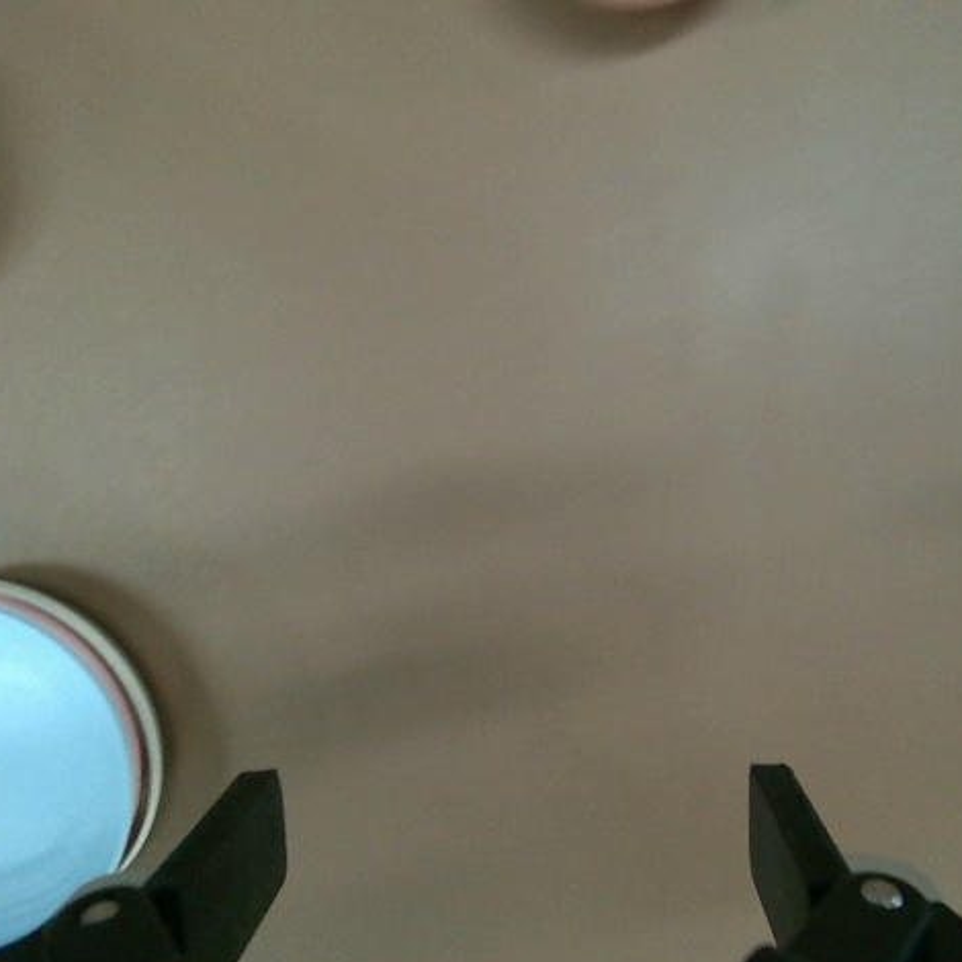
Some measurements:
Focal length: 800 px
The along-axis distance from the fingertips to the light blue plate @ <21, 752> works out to 25.7 cm.
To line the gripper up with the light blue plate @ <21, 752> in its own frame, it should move 28.7 cm left and 11.1 cm down.
